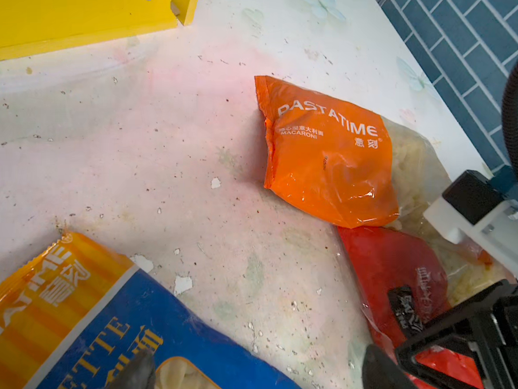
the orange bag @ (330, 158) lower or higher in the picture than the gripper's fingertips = higher
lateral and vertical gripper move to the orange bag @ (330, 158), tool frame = right 0.079 meters, down 0.025 meters
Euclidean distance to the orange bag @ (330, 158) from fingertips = 0.236 meters
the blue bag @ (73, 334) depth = 0.164 meters
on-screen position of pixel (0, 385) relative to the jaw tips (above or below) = below
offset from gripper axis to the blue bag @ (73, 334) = left 0.099 meters, down 0.053 meters
